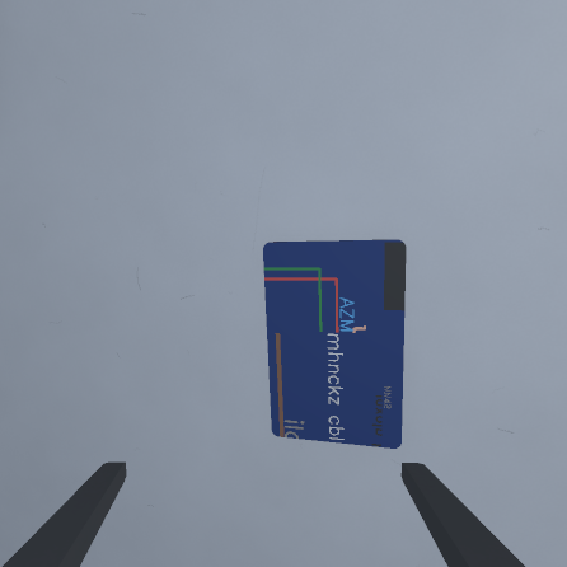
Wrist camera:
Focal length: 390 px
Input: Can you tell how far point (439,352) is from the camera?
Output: 15.4cm
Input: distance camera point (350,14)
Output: 13.2cm
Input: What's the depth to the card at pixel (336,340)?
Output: 15.9cm
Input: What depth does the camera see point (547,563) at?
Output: 16.6cm
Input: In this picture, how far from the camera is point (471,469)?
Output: 16.3cm
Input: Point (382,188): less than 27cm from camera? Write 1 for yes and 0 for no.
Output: 1
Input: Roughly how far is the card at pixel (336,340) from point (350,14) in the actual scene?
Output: 11.7cm
